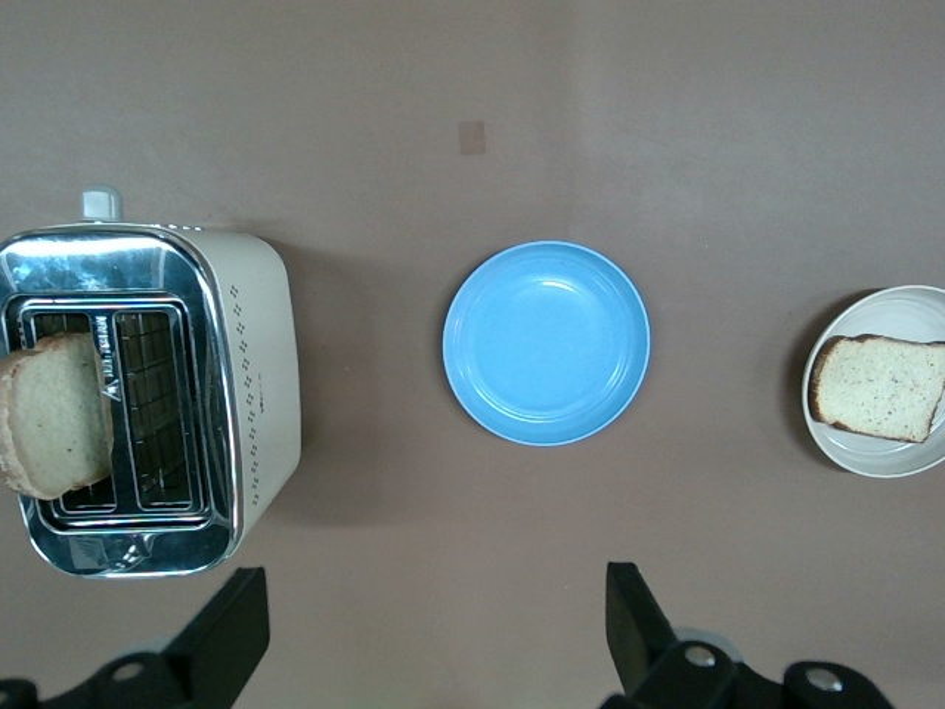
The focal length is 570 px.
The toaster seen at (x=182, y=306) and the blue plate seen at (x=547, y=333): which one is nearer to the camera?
toaster
